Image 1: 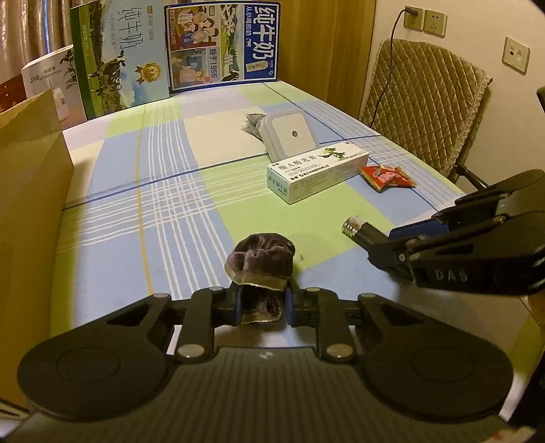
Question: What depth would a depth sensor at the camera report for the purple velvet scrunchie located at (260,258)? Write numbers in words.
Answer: Thirteen centimetres

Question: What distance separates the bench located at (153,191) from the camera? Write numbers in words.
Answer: Twenty-six centimetres

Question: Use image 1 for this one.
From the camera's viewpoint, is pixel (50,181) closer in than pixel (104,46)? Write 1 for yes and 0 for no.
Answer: 1

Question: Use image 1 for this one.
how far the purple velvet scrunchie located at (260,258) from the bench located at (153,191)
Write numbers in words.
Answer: Nineteen centimetres

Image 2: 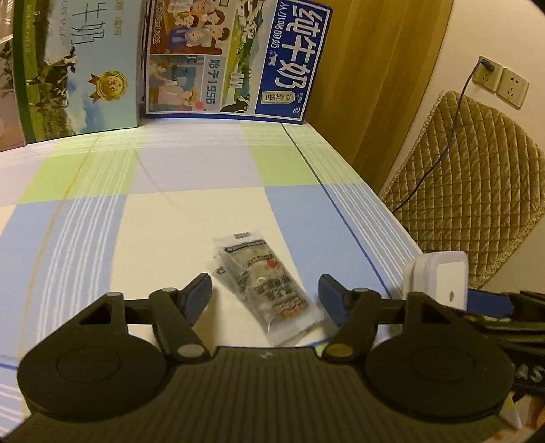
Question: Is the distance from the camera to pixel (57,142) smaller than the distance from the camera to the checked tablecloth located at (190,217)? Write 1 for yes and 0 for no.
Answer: 0

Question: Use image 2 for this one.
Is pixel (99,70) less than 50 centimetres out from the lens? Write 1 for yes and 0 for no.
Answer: 1

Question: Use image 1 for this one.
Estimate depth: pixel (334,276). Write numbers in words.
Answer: Nineteen centimetres

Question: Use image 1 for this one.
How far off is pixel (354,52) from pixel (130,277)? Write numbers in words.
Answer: One hundred centimetres

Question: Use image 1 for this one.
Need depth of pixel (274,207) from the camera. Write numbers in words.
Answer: Twenty-five centimetres

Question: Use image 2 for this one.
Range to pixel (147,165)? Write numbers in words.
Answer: Twenty-seven centimetres

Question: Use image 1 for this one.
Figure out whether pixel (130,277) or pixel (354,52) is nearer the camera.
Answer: Pixel (130,277)

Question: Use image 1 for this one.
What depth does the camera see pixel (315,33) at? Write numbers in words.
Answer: Sixty-six centimetres

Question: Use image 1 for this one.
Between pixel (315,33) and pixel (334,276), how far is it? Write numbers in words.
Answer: Eighty-one centimetres

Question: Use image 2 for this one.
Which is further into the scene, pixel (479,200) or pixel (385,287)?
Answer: Pixel (479,200)

